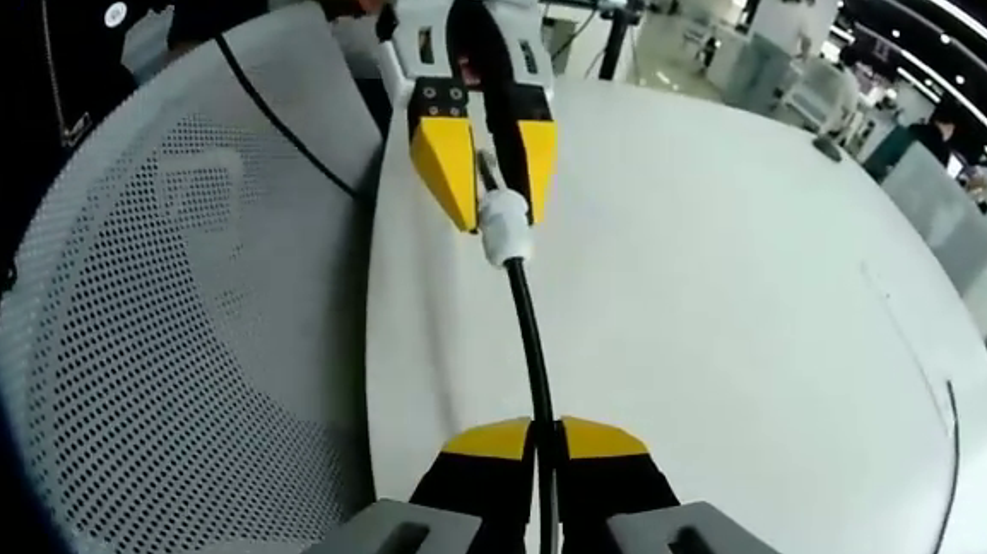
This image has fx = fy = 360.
Can I get the width of the gland at (503, 226)? (in cm) Digits only. 1.9
What's the depth of the gland at (503, 226) in this frame? (in cm) Digits only. 14.4
